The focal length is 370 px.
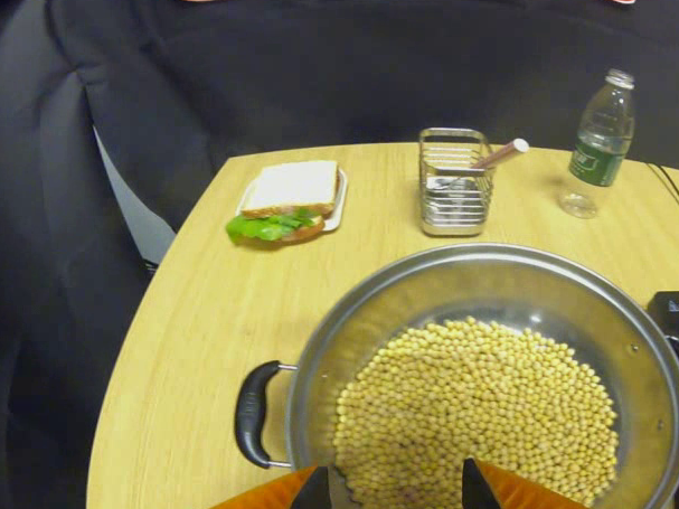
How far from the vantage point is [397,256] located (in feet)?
1.25

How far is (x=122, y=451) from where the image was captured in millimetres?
247

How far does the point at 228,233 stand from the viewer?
0.41 m

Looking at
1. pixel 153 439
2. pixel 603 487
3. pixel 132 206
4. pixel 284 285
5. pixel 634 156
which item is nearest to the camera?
pixel 603 487

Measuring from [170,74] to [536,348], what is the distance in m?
0.76

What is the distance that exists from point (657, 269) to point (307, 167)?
1.523 feet

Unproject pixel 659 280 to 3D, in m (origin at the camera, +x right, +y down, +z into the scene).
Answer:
(0.354, 0.017, 0.281)

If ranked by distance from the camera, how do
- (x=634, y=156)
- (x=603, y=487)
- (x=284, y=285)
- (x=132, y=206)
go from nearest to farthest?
1. (x=603, y=487)
2. (x=284, y=285)
3. (x=634, y=156)
4. (x=132, y=206)

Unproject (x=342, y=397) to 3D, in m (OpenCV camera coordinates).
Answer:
(0.000, 0.120, 0.247)

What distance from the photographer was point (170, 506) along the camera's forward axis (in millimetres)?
205

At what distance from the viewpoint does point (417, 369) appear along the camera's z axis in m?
0.26

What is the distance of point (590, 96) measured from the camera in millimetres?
455

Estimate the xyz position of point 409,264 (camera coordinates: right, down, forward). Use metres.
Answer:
(0.052, 0.008, 0.262)

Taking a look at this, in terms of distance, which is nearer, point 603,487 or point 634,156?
point 603,487

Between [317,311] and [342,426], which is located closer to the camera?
[342,426]

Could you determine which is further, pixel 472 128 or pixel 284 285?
pixel 472 128

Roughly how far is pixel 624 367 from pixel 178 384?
393 millimetres

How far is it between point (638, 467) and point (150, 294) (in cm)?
52.3

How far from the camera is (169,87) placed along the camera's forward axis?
580mm

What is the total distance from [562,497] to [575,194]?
1.353 feet

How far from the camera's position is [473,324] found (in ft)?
0.93

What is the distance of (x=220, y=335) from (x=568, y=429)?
328 millimetres

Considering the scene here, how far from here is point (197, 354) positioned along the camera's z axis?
12.72 inches
